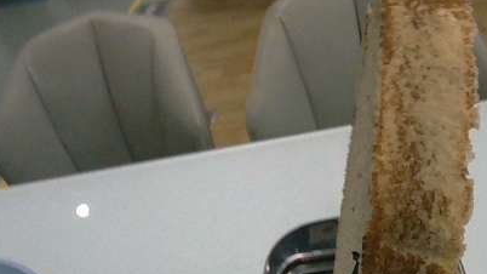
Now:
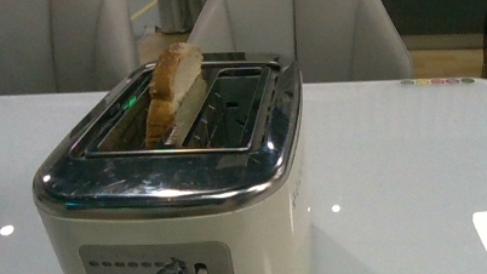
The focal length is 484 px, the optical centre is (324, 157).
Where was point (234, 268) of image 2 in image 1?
out of view
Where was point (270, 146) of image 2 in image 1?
out of view
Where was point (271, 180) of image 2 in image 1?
out of view
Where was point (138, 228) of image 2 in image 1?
out of view
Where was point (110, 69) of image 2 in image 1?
[176, 116]
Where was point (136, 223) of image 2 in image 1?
out of view
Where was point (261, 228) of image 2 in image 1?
out of view
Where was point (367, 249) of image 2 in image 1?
out of view
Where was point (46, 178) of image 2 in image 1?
out of view
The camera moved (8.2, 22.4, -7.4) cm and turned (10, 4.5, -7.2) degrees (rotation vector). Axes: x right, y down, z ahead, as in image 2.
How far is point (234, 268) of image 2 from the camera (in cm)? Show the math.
Same point in image 1: out of view, so can't triangulate
Depth: about 27.3 cm
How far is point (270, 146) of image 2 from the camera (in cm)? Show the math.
Same point in image 1: out of view, so can't triangulate
Depth: about 29.6 cm
